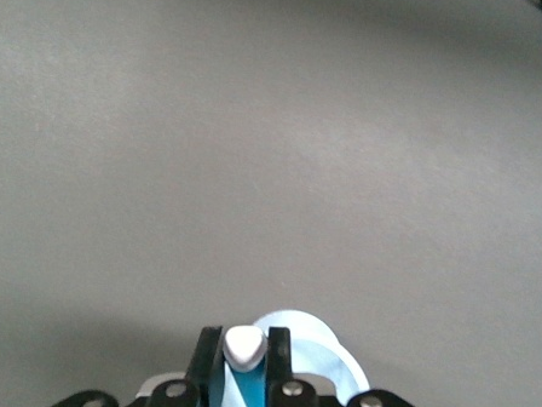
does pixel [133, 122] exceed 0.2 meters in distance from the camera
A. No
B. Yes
B. Yes
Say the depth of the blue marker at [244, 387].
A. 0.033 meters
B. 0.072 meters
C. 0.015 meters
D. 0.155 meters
D. 0.155 meters
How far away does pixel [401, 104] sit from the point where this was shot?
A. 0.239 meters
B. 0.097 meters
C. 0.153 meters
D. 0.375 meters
D. 0.375 meters
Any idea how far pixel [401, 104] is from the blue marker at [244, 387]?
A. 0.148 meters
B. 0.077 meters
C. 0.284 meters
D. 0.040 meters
C. 0.284 meters
